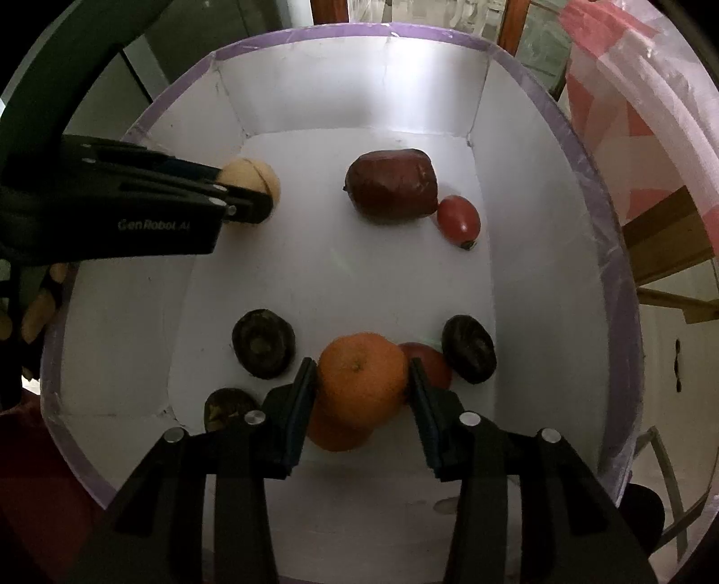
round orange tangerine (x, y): <361, 377>
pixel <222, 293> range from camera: 0.188 m.
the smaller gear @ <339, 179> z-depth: Smaller gear not visible.
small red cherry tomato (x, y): <458, 220>
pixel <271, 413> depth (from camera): 0.081 m.
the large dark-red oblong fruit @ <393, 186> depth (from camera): 0.161 m.
